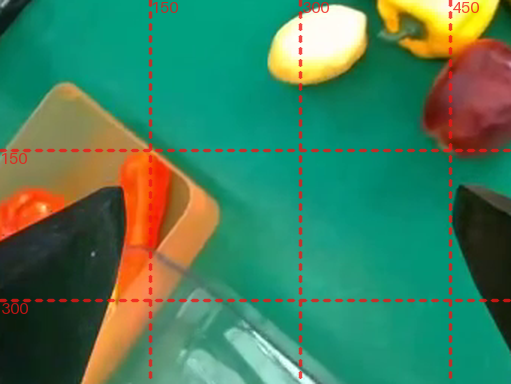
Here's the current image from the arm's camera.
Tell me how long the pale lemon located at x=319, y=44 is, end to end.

~3.1 inches

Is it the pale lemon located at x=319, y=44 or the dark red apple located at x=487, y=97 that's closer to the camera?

the dark red apple

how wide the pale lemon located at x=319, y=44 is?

~2.2 inches

